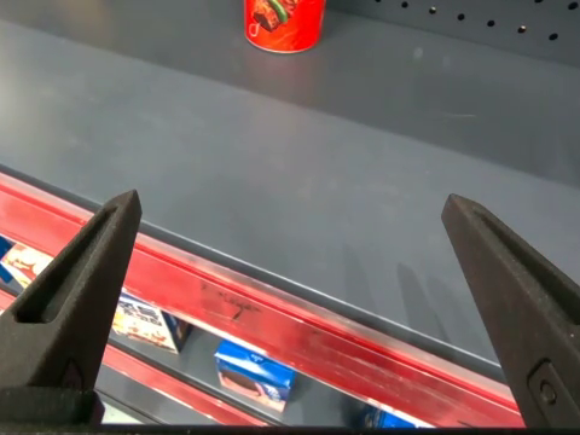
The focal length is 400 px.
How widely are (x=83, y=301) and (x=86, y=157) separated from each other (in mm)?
211

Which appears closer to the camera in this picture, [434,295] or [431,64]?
[434,295]

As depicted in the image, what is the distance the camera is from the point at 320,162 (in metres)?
0.268

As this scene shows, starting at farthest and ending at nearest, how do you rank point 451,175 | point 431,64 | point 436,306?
point 431,64 > point 451,175 > point 436,306

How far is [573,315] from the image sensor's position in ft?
0.271

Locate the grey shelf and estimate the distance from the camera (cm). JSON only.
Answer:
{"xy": [366, 157], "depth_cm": 27.4}

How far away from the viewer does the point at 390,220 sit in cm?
24.6

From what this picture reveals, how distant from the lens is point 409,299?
21.5cm

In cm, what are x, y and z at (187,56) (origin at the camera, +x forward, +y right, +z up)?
(32.9, -8.7, 13.7)

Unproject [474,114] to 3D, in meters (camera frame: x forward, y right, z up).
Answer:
(0.305, 0.138, 0.078)

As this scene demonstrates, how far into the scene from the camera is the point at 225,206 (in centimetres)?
24.2

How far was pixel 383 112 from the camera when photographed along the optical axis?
301mm

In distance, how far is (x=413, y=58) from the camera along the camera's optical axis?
0.340 m

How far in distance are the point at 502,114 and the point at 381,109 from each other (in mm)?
91

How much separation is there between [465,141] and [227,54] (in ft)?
0.659

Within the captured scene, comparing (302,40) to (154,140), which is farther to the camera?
(302,40)

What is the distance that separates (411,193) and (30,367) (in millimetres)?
233

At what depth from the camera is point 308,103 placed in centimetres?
30.2
